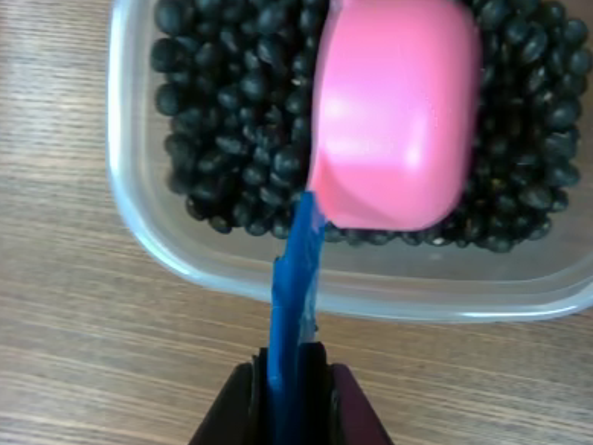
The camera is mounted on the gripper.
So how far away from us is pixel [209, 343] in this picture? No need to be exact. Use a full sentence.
Pixel [209, 343] is at a depth of 23cm.
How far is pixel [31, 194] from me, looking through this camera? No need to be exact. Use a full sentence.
From the lens, pixel [31, 194] is about 23cm away.
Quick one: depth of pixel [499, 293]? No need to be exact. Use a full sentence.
Pixel [499, 293] sits 14cm from the camera.
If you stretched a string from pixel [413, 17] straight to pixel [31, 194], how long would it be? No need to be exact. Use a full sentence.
The distance separating pixel [413, 17] and pixel [31, 194] is roughly 19cm.
